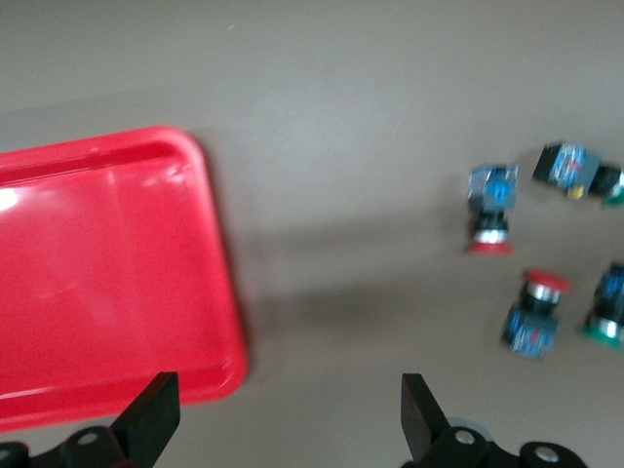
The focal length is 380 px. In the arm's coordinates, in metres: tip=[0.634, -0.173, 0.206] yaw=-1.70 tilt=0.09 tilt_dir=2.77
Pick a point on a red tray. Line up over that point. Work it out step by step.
Red tray: pixel (98, 283)
Where the gripper would land: (309, 262)
Offset right in the picture ≈ -0.215 m
Offset up in the picture ≈ -0.018 m
Picture right, in the arm's axes = (cos(yaw), sin(yaw)) = (cos(-1.70), sin(-1.70)) = (-0.129, -0.992)
Picture up, in the arm's axes = (-sin(yaw), cos(yaw)) = (0.992, -0.129)
Move = offset right · picture right + offset up · picture up = -0.215 · (-0.129, -0.992) + (-0.018) · (0.992, -0.129) = (0.010, 0.216) m
Goal = tip + move = (0.634, -0.173) + (0.010, 0.216) = (0.644, 0.043) m
Length of the move = √(0.010² + 0.216²) = 0.216 m
Lined up already (within 0.02 m)? 0.216 ≥ 0.02, so no
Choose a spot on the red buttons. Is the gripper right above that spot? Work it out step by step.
Red buttons: pixel (492, 210)
Where the gripper would land: (309, 262)
Offset right in the picture ≈ 0.166 m
Offset up in the picture ≈ 0.053 m
Picture right, in the arm's axes = (cos(yaw), sin(yaw)) = (cos(-1.70), sin(-1.70)) = (-0.129, -0.992)
Picture up, in the arm's axes = (-sin(yaw), cos(yaw)) = (0.992, -0.129)
Move = offset right · picture right + offset up · picture up = 0.166 · (-0.129, -0.992) + 0.053 · (0.992, -0.129) = (0.031, -0.172) m
Goal = tip + move = (0.634, -0.173) + (0.031, -0.172) = (0.665, -0.345) m
Length of the move = √(0.031² + (-0.172)²) = 0.175 m
Lined up (within 0.02 m)? 0.175 ≥ 0.02, so no
